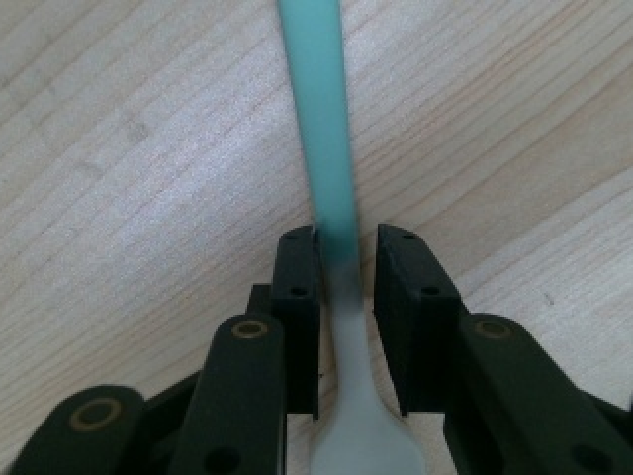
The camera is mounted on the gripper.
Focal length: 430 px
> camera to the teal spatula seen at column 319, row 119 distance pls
Roughly 9.3 cm.
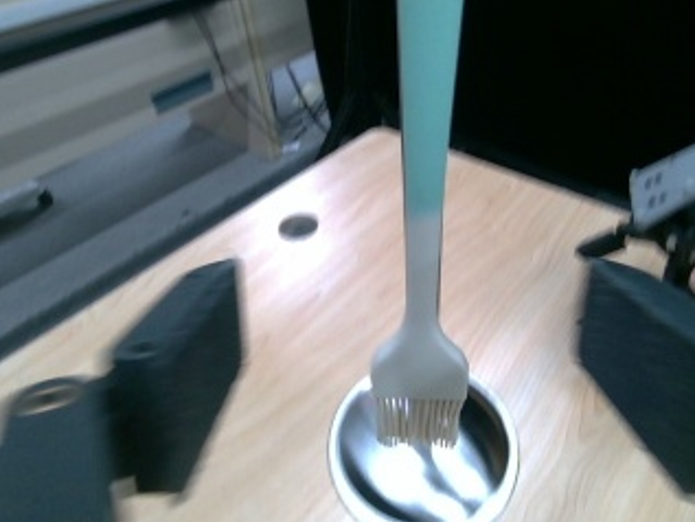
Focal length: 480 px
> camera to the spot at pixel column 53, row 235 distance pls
Roughly 164.8 cm.
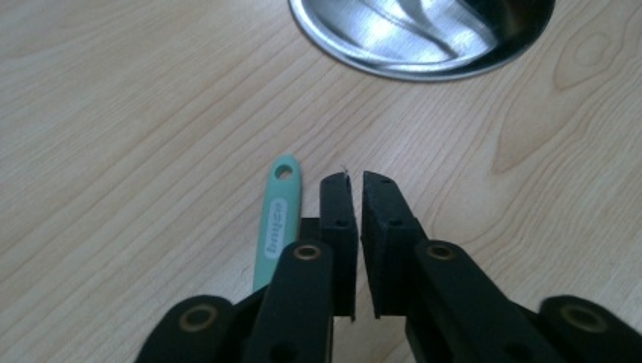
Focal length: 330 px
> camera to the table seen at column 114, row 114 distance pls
Roughly 16.5 cm.
